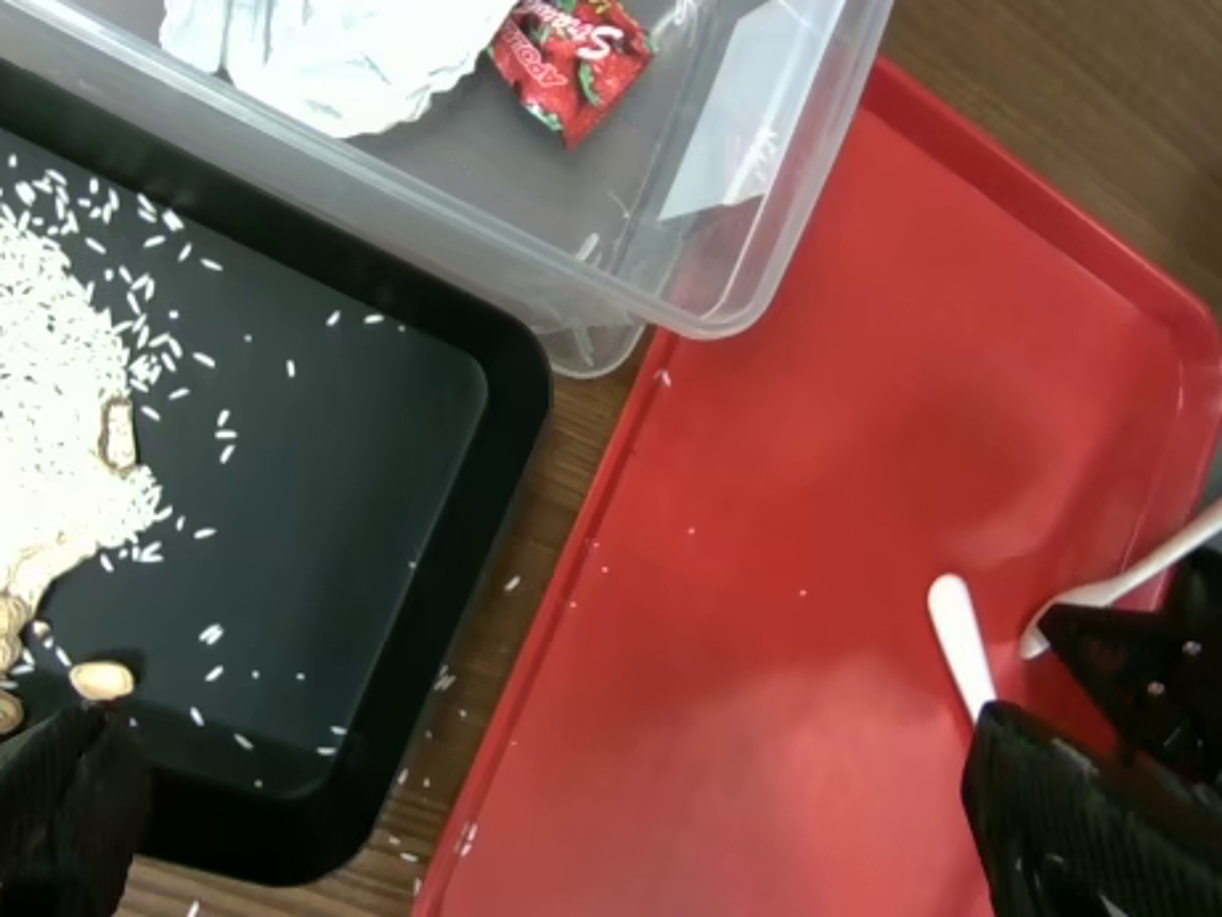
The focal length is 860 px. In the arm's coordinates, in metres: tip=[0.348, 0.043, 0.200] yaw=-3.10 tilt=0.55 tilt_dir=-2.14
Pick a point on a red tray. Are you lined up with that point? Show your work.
Red tray: at (958, 414)
Where the gripper would land: (350, 532)
Error right in the image: about 0.264 m
Error up in the image: about 0.045 m
Image right, in the arm's axes = (cos(yaw), sin(yaw)) = (cos(-3.10), sin(-3.10)) = (-0.999, -0.042)
Image up, in the arm's axes = (-sin(yaw), cos(yaw)) = (0.042, -0.999)
Move = error right * image right + error up * image up = 0.264 * (-0.999, -0.042) + 0.045 * (0.042, -0.999) = (-0.262, -0.056) m
Target = tip + move = (0.348, 0.043) + (-0.262, -0.056) = (0.086, -0.013) m
Length of the move = sqrt((-0.262)^2 + (-0.056)^2) = 0.268 m
Lined up (within 0.02 m)? 0.268 >= 0.02, so no
